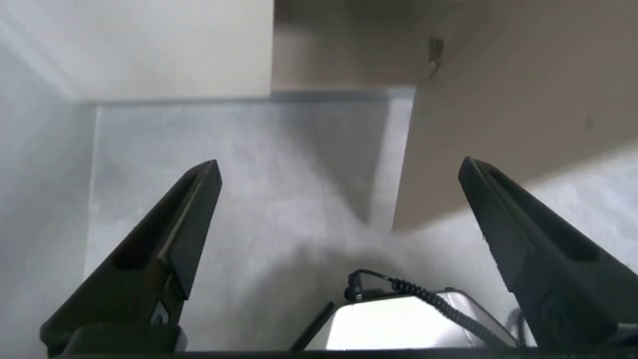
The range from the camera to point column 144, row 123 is 32.9 inches.
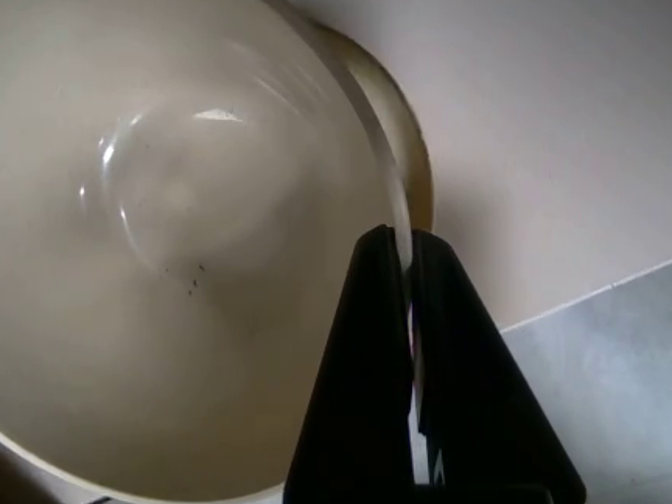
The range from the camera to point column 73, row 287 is 7.3 inches.
